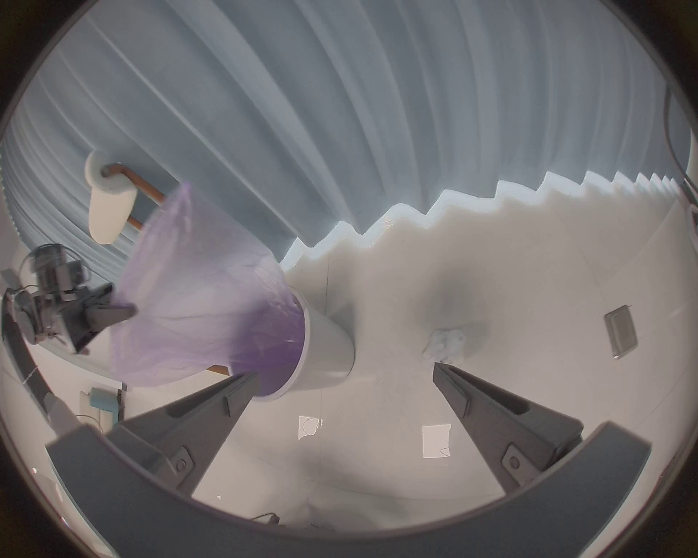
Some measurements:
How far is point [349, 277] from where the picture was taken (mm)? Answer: 625mm
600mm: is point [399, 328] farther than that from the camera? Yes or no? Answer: no
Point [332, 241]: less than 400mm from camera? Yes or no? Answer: no
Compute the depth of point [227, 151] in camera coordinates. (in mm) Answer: 389mm
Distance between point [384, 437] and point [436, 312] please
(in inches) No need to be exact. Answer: 13in
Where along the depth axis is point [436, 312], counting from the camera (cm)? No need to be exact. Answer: 45cm
